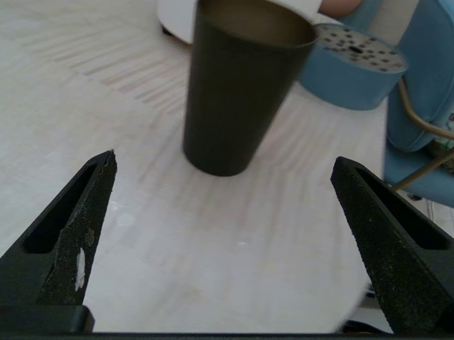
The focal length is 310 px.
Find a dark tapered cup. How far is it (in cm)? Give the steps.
Pixel: (226, 102)
Edge pixels: (189, 82), (287, 92)
Span in pixels = sqrt((287 - 189)**2 + (92 - 82)**2) = 99 px
Actual span ~ 6.7 cm
Distance = focal length * actual span / span in pixels = 310 * 6.7 / 99 = 21.0 cm
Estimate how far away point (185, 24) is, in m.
0.38
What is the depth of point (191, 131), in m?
0.24
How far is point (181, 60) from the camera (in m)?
0.37
